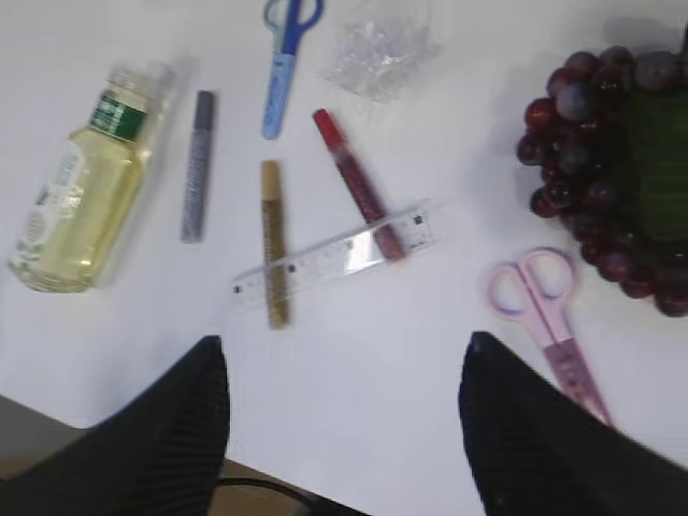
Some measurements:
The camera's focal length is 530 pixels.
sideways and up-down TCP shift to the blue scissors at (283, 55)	Left 3.9 cm and up 3.2 cm.
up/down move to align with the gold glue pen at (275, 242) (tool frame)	Down 9.4 cm.
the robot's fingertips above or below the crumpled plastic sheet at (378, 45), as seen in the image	Below.
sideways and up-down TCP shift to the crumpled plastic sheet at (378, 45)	Right 3.4 cm and up 4.1 cm.
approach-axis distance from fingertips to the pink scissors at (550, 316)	15.5 cm.
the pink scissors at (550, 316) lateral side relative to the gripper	Right.
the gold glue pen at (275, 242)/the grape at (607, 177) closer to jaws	The grape.
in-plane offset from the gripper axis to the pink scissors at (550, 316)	Right 12.3 cm and down 9.3 cm.
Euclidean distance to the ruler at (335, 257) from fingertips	25.1 cm.
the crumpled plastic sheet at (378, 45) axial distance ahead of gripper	30.8 cm.
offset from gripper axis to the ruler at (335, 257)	Right 0.1 cm and down 9.3 cm.
